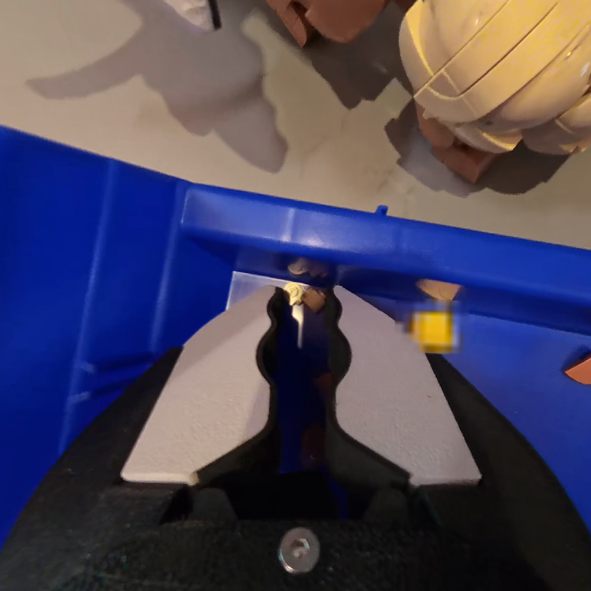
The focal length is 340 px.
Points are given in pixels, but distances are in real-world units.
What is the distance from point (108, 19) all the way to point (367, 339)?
0.185 m

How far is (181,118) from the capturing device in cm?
16.0

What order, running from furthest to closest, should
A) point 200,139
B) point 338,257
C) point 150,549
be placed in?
point 200,139
point 338,257
point 150,549

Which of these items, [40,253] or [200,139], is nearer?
[40,253]

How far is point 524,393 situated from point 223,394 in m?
0.130

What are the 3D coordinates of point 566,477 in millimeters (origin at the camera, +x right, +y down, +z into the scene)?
(114, 77, 133)

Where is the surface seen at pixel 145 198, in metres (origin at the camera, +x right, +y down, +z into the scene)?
(-0.038, -0.024, 0.089)

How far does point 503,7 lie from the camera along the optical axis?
78 mm

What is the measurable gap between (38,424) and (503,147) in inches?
5.54

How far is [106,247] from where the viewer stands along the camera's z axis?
0.079 meters

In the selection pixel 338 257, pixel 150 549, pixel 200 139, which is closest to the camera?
pixel 150 549

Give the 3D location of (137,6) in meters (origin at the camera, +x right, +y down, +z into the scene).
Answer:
(-0.070, -0.128, 0.165)

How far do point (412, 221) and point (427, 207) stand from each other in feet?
0.192

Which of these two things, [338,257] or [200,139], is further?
[200,139]

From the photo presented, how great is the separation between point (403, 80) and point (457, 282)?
0.105 metres

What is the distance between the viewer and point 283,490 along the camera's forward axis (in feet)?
0.451

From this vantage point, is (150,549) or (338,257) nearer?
(150,549)

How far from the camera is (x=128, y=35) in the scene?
16.4cm

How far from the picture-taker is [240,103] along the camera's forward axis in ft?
0.519

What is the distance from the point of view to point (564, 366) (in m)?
0.136

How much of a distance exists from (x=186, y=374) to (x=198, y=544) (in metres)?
0.043

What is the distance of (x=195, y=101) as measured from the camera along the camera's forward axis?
160 millimetres

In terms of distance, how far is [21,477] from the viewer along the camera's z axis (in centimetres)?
6.6
